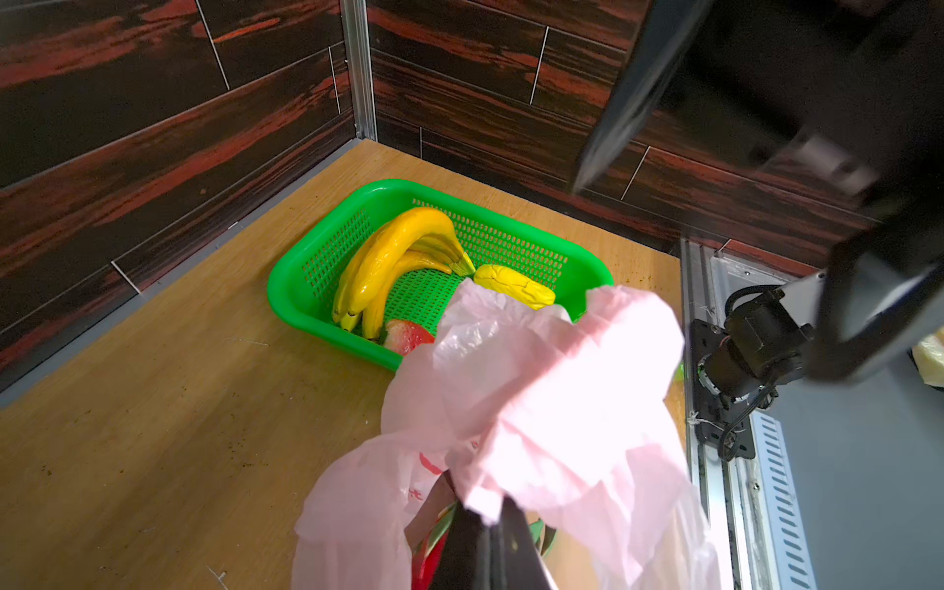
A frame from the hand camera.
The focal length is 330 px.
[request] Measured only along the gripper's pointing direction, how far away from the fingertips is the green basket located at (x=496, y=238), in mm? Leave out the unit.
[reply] 407
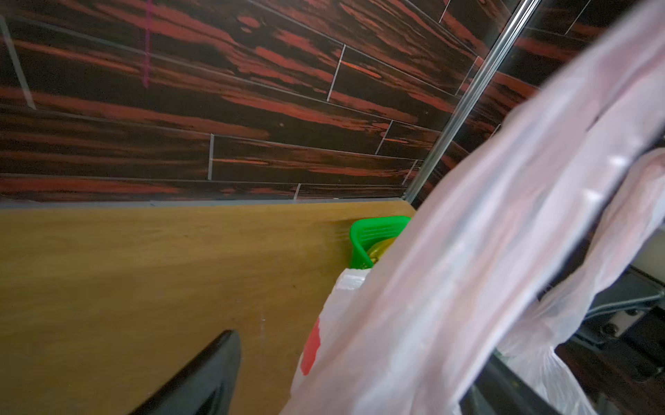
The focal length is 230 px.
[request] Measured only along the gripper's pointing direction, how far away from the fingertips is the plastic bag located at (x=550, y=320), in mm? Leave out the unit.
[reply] 55
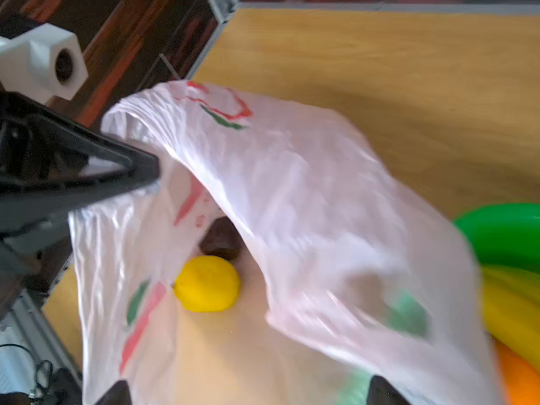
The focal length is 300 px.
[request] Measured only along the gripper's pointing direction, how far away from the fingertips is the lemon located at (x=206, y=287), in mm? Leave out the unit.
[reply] 227
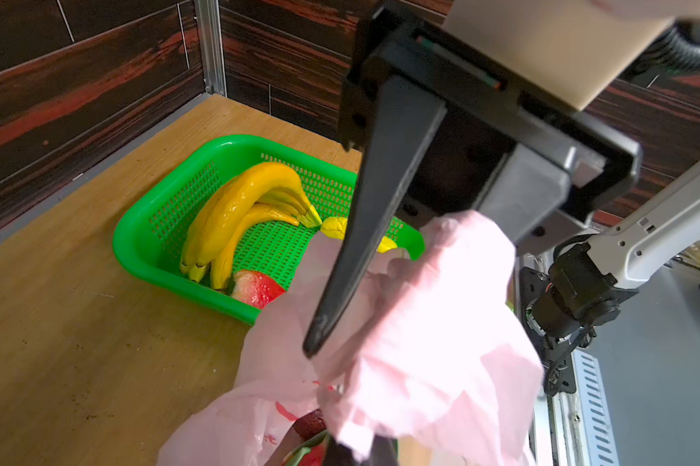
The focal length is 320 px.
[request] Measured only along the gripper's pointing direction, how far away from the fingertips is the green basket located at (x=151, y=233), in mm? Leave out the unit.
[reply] 282
